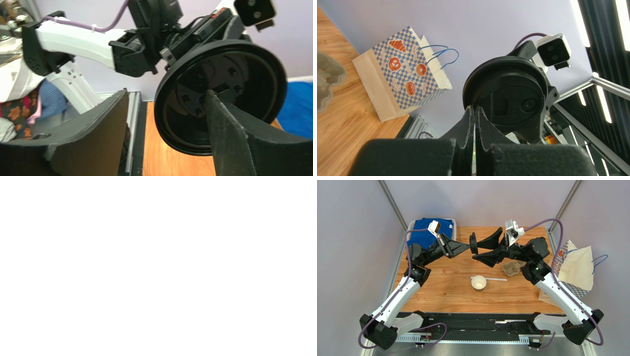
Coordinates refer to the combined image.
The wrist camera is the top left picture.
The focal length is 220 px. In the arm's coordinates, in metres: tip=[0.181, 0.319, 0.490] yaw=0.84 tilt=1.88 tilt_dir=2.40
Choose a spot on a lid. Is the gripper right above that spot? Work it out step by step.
Lid: pixel (252, 77)
Where the gripper would land: (165, 96)
Error right in the picture: about 0.061 m
Error up in the picture: about 0.009 m
Picture right, in the arm's axes = (cos(yaw), sin(yaw)) = (cos(0.84), sin(0.84)) = (0.667, 0.745)
Picture up, in the arm's axes = (-sin(yaw), cos(yaw)) = (-0.745, 0.667)
Move = error right * picture right + error up * picture up = 0.061 * (0.667, 0.745) + 0.009 * (-0.745, 0.667) = (0.034, 0.051) m
Target = tip + move = (0.181, 0.319) + (0.034, 0.051) = (0.215, 0.370) m
Distance to move = sqrt(0.034^2 + 0.051^2) = 0.061 m
Lined up (within 0.02 m)? 0.061 >= 0.02, so no
